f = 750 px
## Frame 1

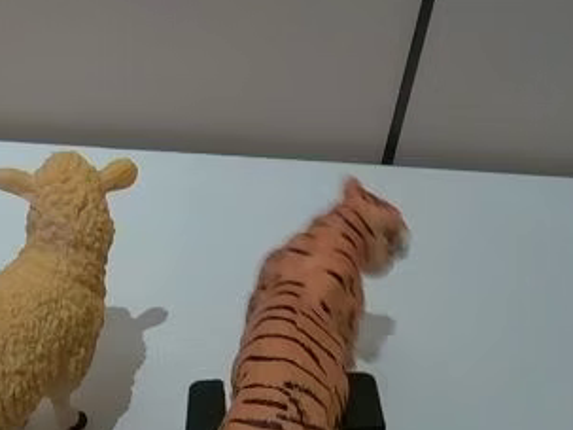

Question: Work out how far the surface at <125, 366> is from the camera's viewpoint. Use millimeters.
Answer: 203 mm or so.

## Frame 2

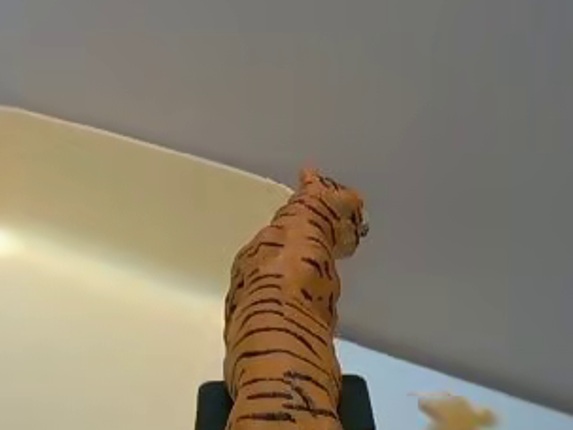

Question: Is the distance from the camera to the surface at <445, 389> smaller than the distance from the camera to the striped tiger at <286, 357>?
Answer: No.

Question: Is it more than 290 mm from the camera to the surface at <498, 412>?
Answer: Yes.

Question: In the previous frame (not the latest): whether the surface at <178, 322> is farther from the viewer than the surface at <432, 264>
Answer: No.

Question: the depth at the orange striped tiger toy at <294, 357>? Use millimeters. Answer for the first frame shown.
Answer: Estimated at 157 mm.

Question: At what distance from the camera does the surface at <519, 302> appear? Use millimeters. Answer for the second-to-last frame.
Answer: Depth: 247 mm.

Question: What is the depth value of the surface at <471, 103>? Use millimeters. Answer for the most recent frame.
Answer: The surface at <471, 103> sits about 342 mm away.

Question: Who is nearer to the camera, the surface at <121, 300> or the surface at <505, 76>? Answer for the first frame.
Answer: The surface at <121, 300> sits closer.

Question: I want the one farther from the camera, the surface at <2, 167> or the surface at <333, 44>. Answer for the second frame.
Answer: The surface at <2, 167> is deeper.

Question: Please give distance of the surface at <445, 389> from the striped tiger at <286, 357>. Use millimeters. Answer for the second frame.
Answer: Approximately 245 mm.

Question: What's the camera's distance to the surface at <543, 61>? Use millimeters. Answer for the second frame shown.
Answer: Somewhere near 325 mm.

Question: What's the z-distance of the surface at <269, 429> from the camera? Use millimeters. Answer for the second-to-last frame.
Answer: It's about 144 mm away.

